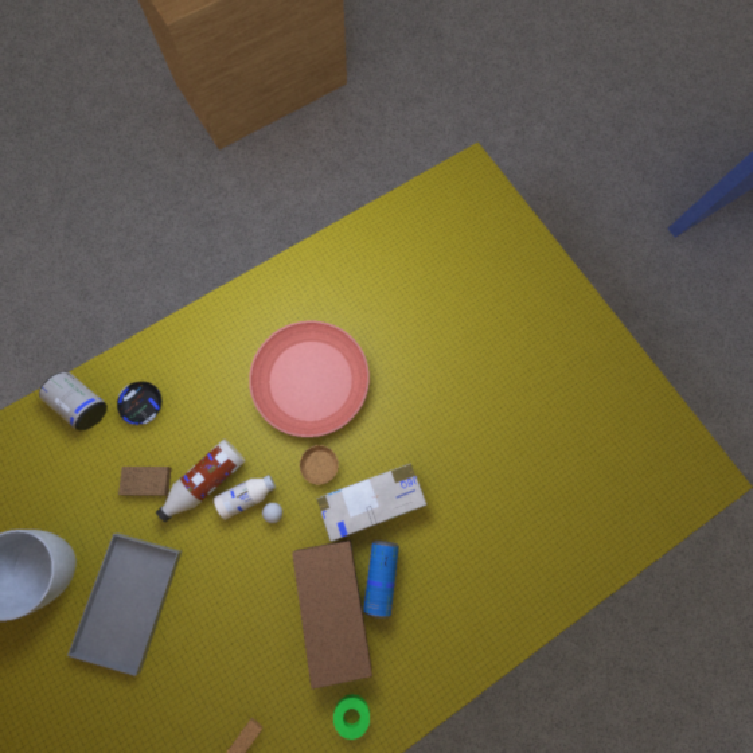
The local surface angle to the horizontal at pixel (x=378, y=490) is 0 degrees.
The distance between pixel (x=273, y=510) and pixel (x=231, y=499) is 3.3 inches.
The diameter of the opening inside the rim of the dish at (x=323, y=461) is 3.0 inches.
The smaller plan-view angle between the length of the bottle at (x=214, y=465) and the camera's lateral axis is 44 degrees.
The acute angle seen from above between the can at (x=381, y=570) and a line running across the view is 82 degrees.
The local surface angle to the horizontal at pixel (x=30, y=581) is 0 degrees.
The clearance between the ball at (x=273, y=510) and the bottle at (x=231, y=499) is 0.5 inches.
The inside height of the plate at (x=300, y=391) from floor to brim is 1.1 inches.
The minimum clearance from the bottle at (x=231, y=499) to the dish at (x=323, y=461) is 2.3 inches.
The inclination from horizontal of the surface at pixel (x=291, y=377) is 0 degrees.
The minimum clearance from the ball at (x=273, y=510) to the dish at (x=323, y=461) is 2.8 inches.
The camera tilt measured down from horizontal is 76 degrees.
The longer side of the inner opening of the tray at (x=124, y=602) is 8.7 inches.
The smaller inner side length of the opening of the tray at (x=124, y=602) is 5.1 inches.
